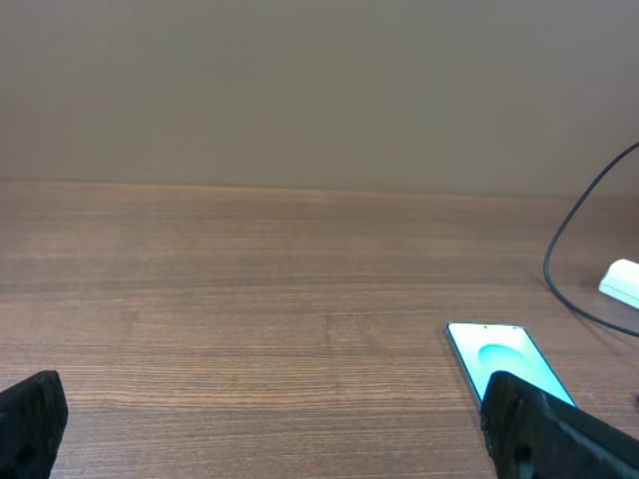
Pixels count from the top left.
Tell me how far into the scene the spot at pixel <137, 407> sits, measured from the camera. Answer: About 281 millimetres.
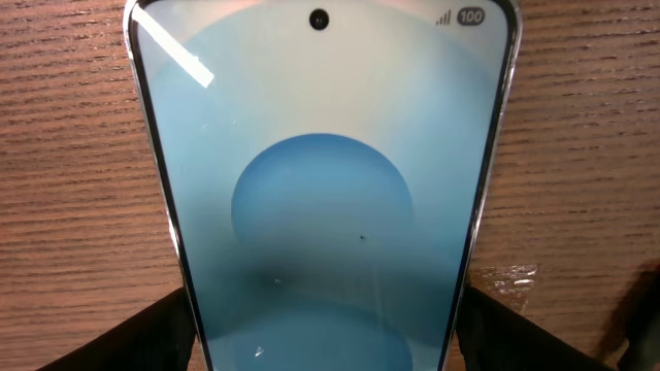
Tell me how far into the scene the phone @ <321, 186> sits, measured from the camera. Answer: About 73 millimetres.
